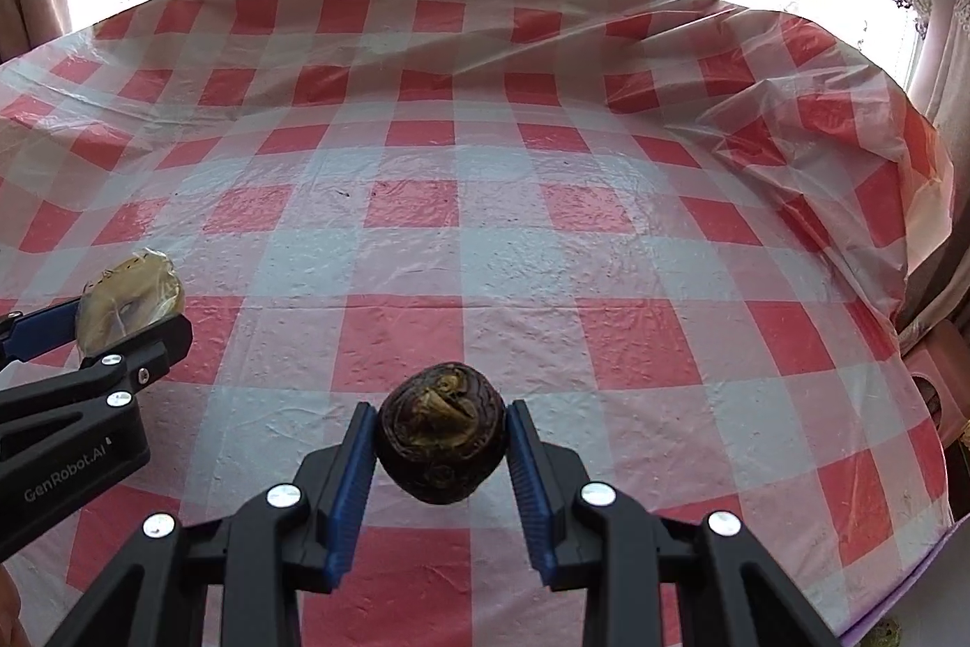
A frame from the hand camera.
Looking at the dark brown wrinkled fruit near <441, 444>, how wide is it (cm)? Somewhere near 3.7 centimetres.
